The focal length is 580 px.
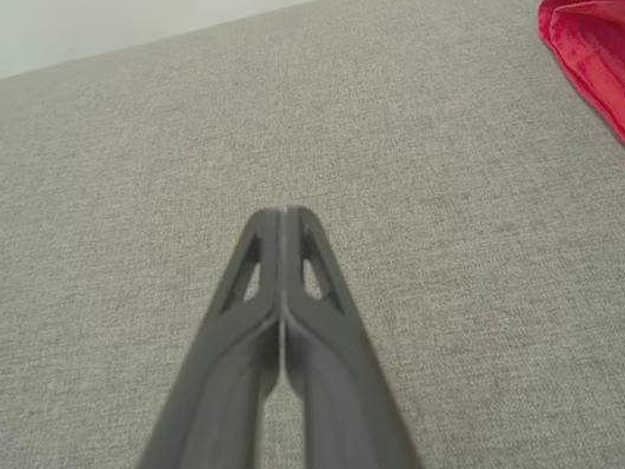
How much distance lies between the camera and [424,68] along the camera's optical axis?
301 mm

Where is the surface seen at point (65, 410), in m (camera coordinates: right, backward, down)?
(-0.084, -0.195, 0.059)

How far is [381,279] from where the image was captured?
20.6cm

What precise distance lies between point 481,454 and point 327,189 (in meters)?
0.122

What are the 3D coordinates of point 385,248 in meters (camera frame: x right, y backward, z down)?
(0.027, -0.216, 0.005)

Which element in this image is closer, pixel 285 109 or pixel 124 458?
pixel 124 458

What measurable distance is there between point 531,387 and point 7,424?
17.1cm

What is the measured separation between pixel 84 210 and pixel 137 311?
0.251 ft

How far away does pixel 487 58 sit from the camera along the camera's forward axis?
0.972ft

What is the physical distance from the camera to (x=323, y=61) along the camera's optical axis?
33.1 cm

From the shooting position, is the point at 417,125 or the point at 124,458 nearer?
the point at 124,458

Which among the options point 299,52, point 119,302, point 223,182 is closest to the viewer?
point 119,302

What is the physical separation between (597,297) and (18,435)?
0.639ft

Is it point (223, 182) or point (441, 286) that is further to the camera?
point (223, 182)

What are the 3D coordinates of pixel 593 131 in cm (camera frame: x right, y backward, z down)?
(11.6, -23.9, -4.3)

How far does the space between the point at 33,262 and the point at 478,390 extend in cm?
19.0

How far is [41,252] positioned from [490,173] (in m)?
0.195

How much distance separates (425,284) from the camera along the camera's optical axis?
20.1 cm

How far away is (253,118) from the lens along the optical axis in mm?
297

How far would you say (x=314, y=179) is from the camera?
250mm

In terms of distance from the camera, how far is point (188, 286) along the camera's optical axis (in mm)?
221

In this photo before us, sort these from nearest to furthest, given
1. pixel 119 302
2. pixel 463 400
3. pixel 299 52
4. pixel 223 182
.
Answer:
pixel 463 400
pixel 119 302
pixel 223 182
pixel 299 52

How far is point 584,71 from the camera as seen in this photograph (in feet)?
0.874
